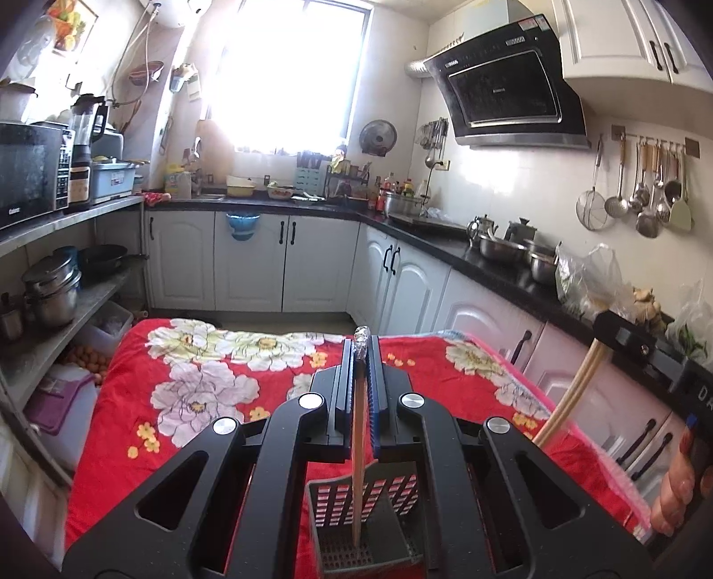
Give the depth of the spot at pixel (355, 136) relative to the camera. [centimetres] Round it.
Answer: 188 cm
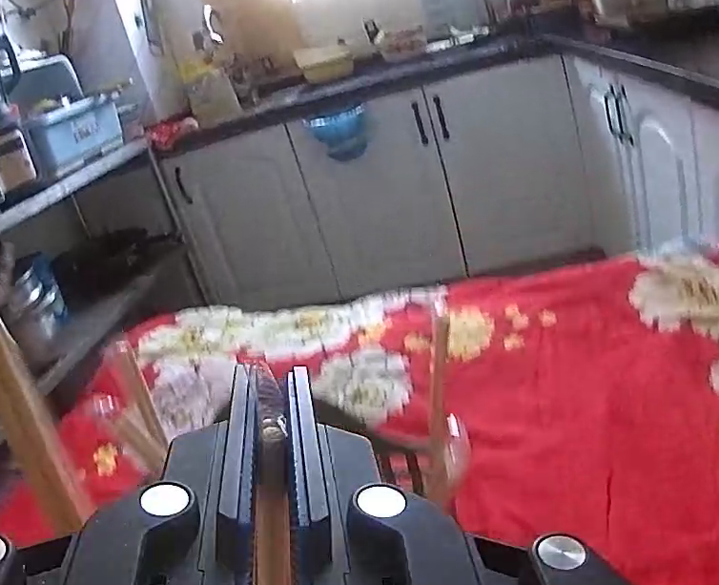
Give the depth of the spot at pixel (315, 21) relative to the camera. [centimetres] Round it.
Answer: 202 cm
